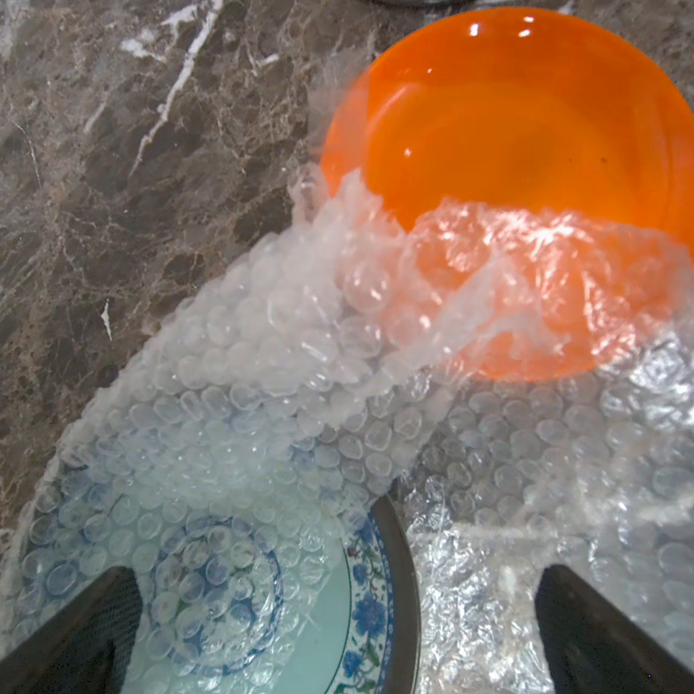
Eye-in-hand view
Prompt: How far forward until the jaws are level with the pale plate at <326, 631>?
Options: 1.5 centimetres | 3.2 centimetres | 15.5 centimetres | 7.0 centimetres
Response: 3.2 centimetres

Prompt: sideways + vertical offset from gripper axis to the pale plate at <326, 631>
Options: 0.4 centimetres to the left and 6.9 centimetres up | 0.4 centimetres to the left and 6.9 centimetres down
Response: 0.4 centimetres to the left and 6.9 centimetres down

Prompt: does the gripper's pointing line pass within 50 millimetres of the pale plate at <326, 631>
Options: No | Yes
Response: No

